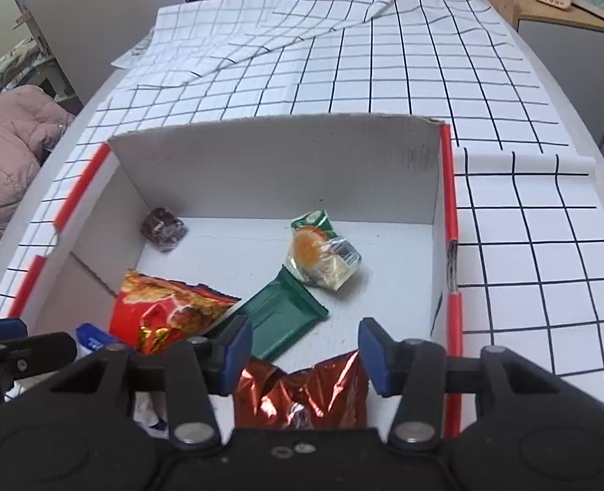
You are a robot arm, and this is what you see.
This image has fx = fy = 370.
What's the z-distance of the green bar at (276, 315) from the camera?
27.2 cm
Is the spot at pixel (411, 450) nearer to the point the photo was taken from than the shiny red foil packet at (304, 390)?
yes
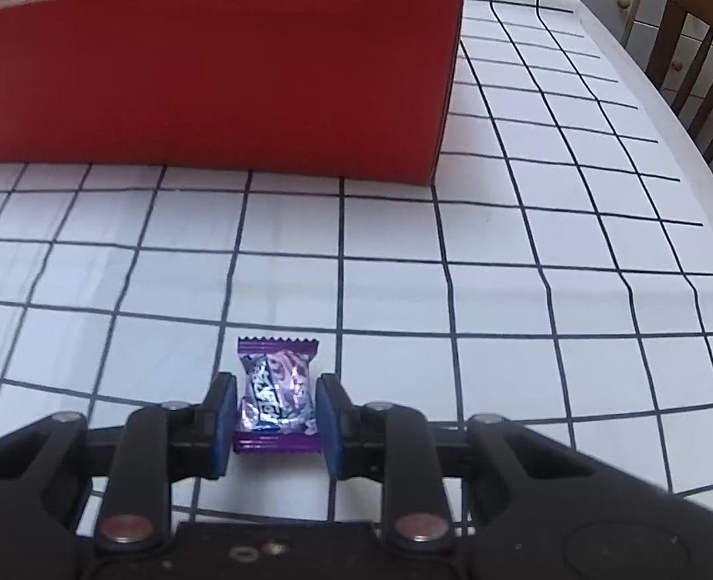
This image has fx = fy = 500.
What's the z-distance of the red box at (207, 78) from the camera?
19.8 cm
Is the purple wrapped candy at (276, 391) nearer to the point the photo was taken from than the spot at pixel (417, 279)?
yes
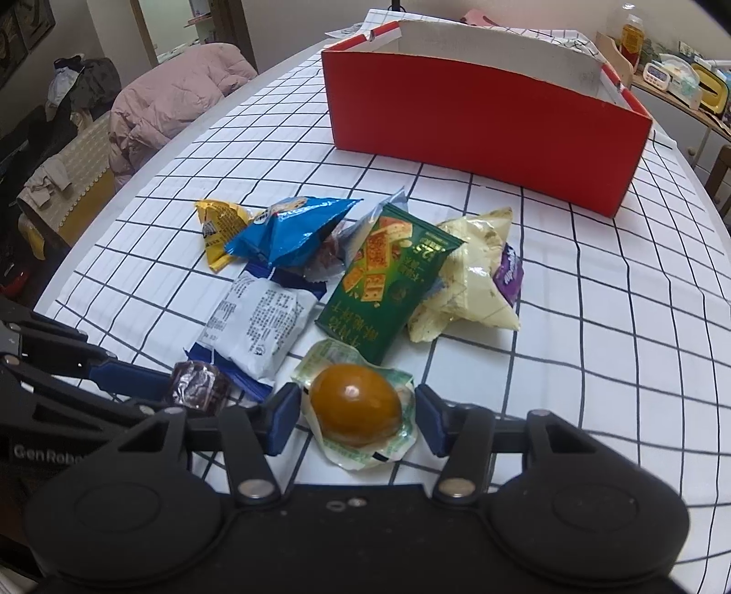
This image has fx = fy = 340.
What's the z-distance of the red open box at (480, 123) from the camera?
23.1 cm
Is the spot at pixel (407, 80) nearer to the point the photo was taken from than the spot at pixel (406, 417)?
no
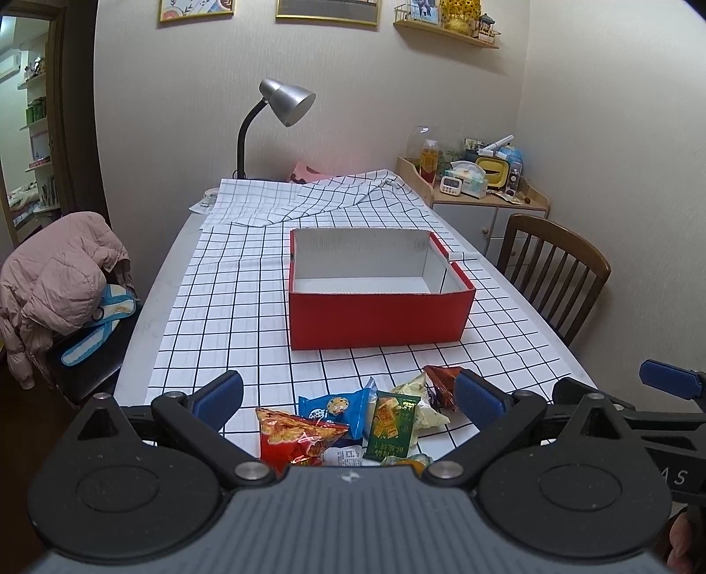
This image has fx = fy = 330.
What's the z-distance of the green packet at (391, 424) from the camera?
36.0 cm
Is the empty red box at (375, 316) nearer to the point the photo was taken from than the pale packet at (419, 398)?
no
